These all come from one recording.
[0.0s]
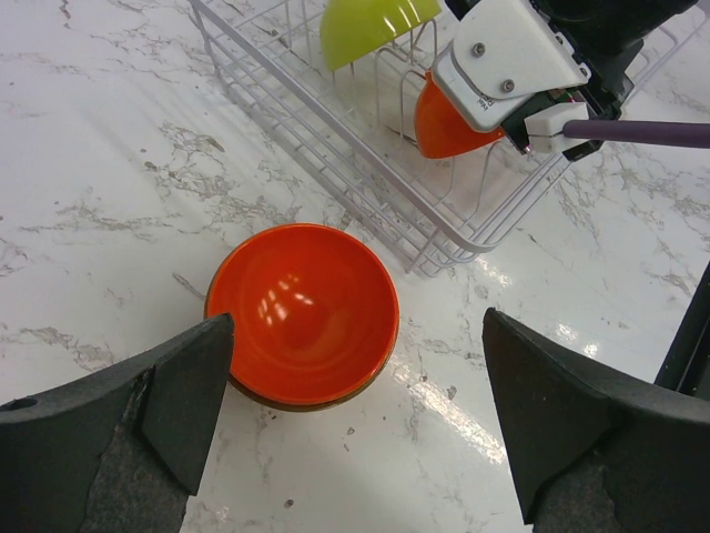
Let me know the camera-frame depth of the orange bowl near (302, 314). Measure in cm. 29.3
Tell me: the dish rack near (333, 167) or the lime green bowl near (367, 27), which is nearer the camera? lime green bowl
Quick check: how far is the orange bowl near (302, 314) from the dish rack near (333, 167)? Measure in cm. 16.7
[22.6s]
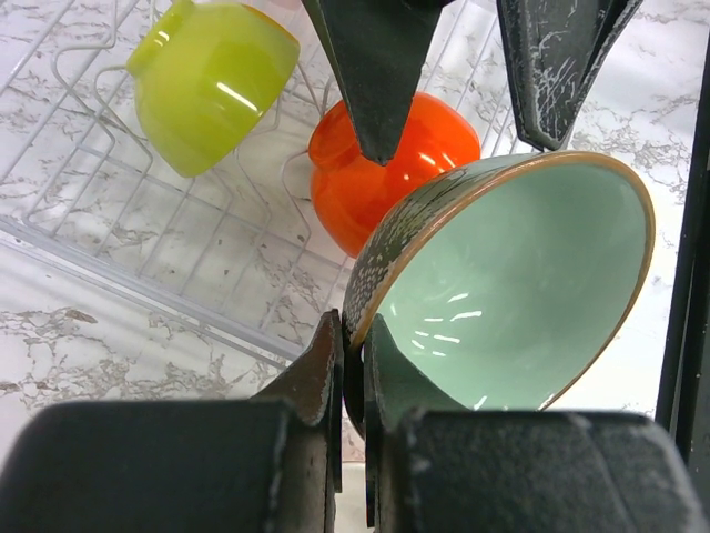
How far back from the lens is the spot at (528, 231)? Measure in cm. 16.7
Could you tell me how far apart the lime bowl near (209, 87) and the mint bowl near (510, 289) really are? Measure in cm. 18.4
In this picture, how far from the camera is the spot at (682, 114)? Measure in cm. 42.4
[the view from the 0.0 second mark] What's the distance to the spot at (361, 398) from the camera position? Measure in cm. 33.1
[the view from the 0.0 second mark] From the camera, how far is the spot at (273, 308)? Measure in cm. 28.5
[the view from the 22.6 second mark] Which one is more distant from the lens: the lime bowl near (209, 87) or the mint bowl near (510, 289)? lime bowl
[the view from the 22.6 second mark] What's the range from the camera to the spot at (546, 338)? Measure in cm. 18.1
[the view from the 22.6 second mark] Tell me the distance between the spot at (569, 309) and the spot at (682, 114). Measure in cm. 37.9
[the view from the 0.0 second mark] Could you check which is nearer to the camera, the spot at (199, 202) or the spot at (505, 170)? spot at (199, 202)
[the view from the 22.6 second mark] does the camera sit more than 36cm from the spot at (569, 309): Nope.
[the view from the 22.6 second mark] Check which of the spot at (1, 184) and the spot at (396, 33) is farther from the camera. spot at (1, 184)
